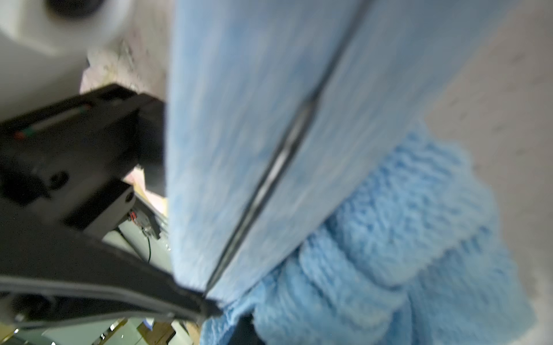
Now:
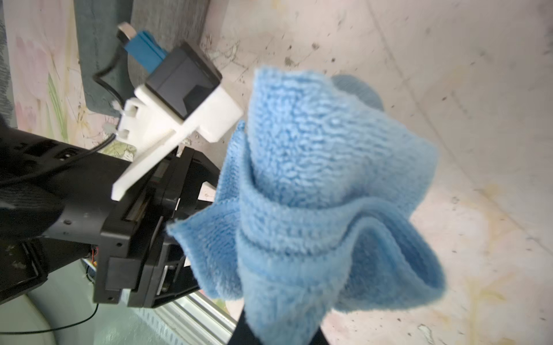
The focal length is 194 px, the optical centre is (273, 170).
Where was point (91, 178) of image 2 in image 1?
moved
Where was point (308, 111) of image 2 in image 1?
moved
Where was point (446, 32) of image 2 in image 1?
out of view
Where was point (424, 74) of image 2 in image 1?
out of view
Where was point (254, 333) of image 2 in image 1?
moved
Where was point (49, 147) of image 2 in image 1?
moved
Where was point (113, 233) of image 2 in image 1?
moved
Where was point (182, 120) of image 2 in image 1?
moved
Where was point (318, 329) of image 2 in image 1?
moved
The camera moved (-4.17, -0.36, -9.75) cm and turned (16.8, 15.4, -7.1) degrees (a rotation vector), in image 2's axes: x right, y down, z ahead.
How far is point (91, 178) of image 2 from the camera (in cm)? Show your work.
In image 1: it moved, so can't triangulate
Depth by eye: about 12.7 cm
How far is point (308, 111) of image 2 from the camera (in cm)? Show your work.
In image 1: it moved, so can't triangulate
Depth by eye: about 5.1 cm
